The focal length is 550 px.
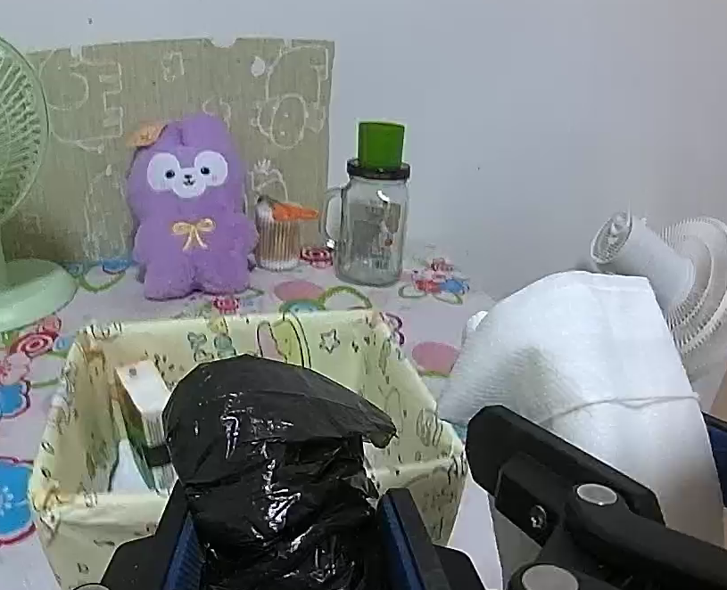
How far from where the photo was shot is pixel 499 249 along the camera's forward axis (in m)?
0.858

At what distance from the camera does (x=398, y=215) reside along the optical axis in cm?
62.5

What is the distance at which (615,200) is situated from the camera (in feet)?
2.933

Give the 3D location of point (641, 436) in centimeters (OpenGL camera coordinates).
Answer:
(6.1, -2.8, -10.5)

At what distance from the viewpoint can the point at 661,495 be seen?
101mm

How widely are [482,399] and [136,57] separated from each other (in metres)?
0.634

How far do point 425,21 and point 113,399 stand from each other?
0.615 m

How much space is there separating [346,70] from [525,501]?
0.673 m

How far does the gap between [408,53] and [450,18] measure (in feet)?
0.275

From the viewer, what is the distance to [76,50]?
1.820 feet

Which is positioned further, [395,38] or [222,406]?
[395,38]

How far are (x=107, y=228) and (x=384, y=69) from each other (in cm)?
42.0

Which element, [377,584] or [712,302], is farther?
[712,302]

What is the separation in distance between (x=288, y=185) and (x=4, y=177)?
1.237ft

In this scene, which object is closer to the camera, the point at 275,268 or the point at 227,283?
the point at 227,283

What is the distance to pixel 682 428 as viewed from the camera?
4.21 inches

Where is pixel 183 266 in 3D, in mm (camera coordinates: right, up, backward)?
(-191, 32, -564)

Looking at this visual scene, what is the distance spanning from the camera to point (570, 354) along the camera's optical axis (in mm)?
115

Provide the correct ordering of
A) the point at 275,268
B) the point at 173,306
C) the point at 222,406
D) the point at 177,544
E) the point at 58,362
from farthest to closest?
the point at 275,268, the point at 173,306, the point at 58,362, the point at 222,406, the point at 177,544

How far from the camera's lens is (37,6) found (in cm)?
51.2

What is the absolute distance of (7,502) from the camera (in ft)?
0.943

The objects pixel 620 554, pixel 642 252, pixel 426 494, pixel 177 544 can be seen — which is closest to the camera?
pixel 620 554

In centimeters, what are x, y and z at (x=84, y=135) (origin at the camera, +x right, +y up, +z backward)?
(-33.8, 20.7, -60.1)
